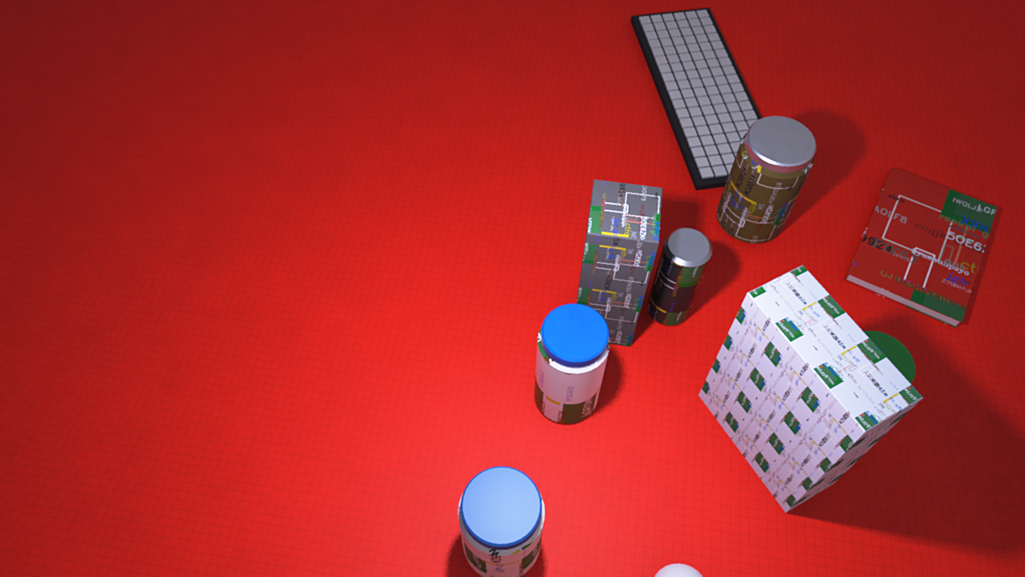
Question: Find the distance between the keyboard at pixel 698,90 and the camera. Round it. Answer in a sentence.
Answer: The keyboard at pixel 698,90 appears at a camera distance of 116 cm.

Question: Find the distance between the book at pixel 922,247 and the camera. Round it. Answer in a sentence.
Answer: The book at pixel 922,247 appears at a camera distance of 101 cm.

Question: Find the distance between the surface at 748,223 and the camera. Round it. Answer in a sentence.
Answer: The surface at 748,223 appears at a camera distance of 99 cm.

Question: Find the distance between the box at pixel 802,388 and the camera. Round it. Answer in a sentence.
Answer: The box at pixel 802,388 appears at a camera distance of 71 cm.

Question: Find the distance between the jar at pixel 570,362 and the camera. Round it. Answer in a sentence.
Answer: The jar at pixel 570,362 appears at a camera distance of 77 cm.

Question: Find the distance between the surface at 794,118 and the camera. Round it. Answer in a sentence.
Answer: The surface at 794,118 appears at a camera distance of 115 cm.

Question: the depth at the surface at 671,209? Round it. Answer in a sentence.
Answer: The distance from the camera to the surface at 671,209 is 106 cm.

